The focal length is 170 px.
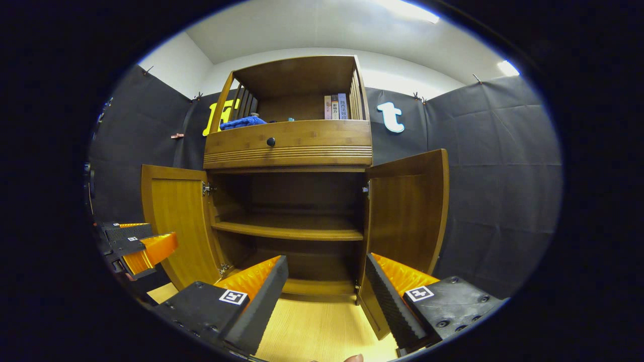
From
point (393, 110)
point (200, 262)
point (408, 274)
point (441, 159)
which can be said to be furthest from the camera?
point (393, 110)

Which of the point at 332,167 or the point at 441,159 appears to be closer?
the point at 441,159

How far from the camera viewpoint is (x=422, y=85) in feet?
3.402

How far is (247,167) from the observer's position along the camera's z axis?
44.3 cm

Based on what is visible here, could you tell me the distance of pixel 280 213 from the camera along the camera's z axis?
31.88 inches

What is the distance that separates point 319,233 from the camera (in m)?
0.485

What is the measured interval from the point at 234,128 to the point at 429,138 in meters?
1.258

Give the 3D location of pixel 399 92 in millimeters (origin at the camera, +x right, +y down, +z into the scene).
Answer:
(635, -875, 1020)

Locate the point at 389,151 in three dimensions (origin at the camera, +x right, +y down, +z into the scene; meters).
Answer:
(0.448, -0.261, 0.993)

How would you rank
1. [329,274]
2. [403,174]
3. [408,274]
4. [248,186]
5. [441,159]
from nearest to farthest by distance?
[408,274] → [441,159] → [403,174] → [329,274] → [248,186]

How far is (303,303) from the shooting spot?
481 millimetres

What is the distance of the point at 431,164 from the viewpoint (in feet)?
0.551

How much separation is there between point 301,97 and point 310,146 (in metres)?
0.608

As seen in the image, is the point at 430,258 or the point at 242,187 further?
the point at 242,187

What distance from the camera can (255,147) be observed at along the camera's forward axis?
434mm

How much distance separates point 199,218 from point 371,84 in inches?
58.34

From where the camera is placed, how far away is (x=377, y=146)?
99.0cm

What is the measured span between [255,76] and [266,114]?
28.8cm

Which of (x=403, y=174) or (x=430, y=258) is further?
(x=403, y=174)

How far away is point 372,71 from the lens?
103.6 cm

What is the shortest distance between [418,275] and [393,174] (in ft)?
0.749

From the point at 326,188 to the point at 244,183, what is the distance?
1.417 feet

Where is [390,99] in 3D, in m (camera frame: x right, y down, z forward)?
(0.530, -0.765, 1.011)
